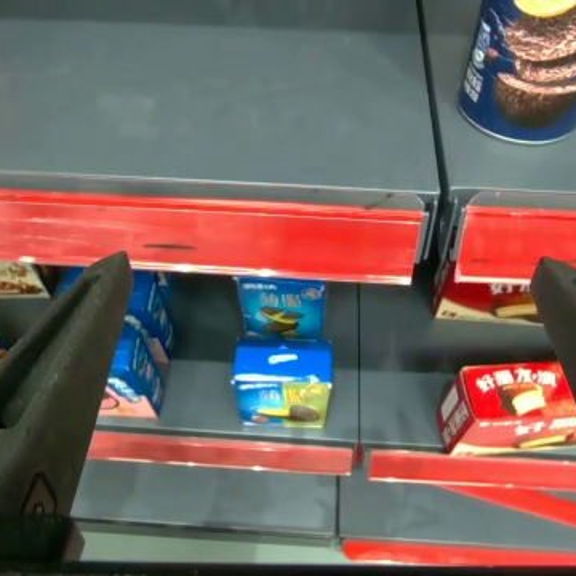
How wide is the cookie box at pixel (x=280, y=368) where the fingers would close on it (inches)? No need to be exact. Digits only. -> 4
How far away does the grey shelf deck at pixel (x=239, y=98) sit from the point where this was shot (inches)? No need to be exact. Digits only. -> 12
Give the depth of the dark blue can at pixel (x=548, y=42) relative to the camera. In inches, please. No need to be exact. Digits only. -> 10
